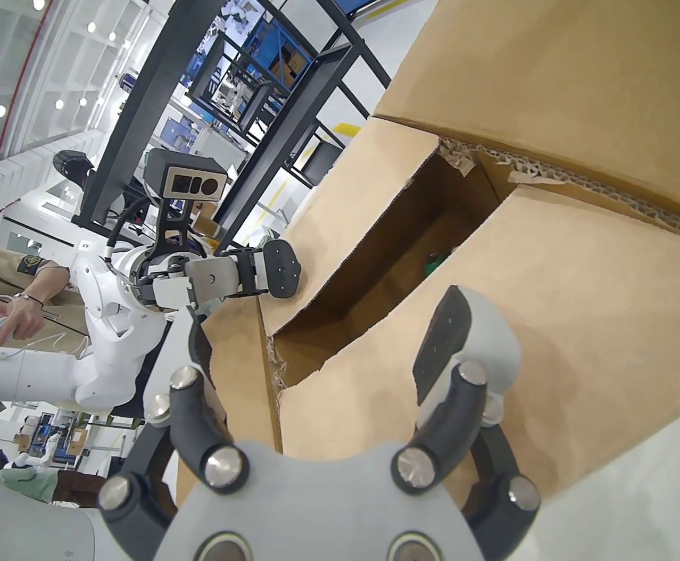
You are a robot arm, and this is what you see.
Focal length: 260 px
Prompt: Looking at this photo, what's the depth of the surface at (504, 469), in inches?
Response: 2.6 in

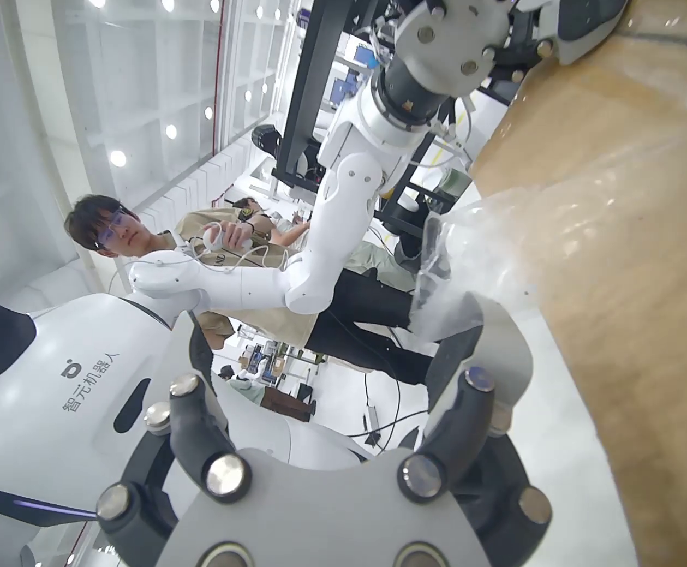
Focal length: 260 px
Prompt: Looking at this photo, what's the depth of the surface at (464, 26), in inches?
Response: 5.6 in

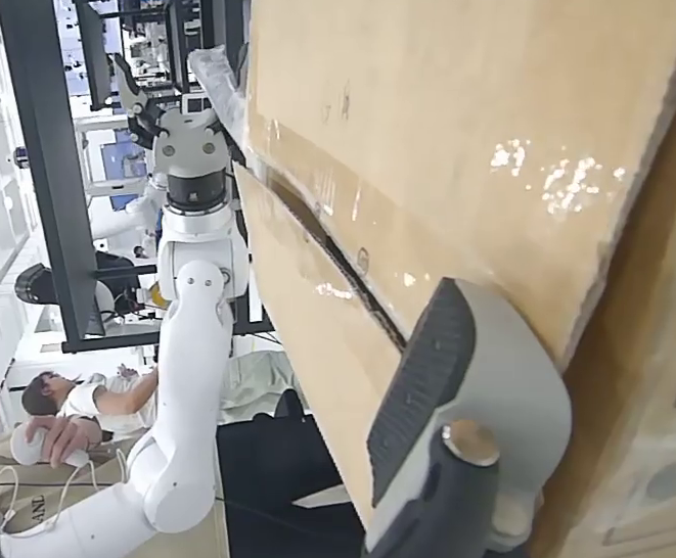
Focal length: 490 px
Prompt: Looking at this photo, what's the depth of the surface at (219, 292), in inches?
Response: 20.5 in

